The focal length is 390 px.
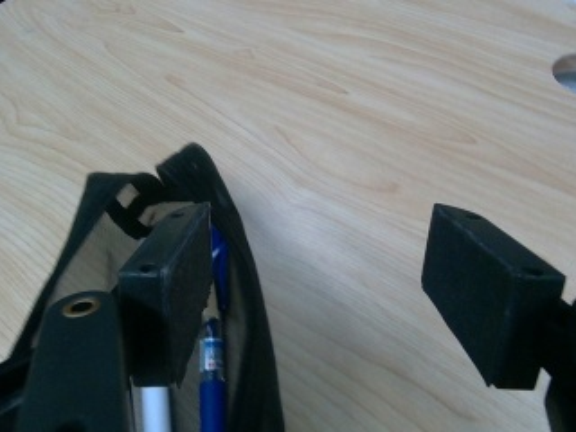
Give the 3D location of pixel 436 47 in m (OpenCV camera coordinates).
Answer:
(0.121, -0.137, 0.319)

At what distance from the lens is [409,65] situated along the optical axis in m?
0.309

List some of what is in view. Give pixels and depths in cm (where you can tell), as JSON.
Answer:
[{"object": "blue pen", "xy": [211, 378], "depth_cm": 18.7}, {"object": "pencil case", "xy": [252, 270]}]

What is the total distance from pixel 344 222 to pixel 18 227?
0.217m

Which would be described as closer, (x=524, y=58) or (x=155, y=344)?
(x=155, y=344)

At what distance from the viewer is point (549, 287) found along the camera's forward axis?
0.231ft

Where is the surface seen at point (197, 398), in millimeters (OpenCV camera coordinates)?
(-45, 90, 192)

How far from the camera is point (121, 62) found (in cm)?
34.8

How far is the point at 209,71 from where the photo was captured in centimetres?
32.9

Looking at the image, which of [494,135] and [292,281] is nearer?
[292,281]

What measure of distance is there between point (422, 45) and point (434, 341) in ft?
0.788

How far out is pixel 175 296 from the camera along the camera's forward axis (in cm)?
7.4

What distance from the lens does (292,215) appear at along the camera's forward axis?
24.5cm

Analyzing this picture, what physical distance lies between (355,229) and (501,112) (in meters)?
0.141

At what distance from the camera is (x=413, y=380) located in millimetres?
188

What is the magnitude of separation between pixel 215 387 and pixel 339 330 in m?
0.068

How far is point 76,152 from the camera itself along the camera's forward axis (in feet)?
0.960

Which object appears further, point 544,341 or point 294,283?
point 294,283
